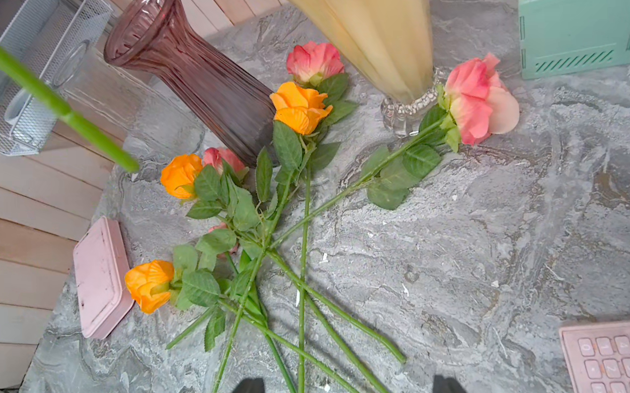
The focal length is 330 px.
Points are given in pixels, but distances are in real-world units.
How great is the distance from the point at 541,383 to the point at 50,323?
0.80 meters

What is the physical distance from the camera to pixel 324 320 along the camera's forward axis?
0.35 metres

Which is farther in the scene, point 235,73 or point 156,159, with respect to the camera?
point 156,159

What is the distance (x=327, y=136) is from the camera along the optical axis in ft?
1.50

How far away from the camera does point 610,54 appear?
274 mm

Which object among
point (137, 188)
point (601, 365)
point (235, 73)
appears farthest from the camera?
point (137, 188)

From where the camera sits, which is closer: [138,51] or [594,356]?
[594,356]

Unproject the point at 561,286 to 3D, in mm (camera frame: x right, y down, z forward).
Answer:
(200, 68, 247)

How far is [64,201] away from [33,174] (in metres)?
0.07

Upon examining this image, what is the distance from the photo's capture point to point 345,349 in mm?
325

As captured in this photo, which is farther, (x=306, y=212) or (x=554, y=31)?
(x=306, y=212)

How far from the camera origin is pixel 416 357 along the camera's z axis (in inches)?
11.42

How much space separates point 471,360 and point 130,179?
696mm

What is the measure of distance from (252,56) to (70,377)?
0.59 meters

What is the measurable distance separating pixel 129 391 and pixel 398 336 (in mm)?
395

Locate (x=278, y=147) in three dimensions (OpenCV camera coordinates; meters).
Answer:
(-0.044, -0.058, 0.432)

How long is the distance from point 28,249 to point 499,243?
2.840ft

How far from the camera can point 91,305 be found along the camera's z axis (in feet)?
1.84

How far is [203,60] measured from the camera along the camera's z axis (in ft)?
1.24

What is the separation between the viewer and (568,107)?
294 mm

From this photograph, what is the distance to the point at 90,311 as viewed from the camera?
0.56 m

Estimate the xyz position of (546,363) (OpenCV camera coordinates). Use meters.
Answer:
(0.178, 0.120, 0.235)

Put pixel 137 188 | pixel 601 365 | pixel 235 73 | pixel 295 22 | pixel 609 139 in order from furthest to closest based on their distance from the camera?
1. pixel 137 188
2. pixel 295 22
3. pixel 235 73
4. pixel 609 139
5. pixel 601 365
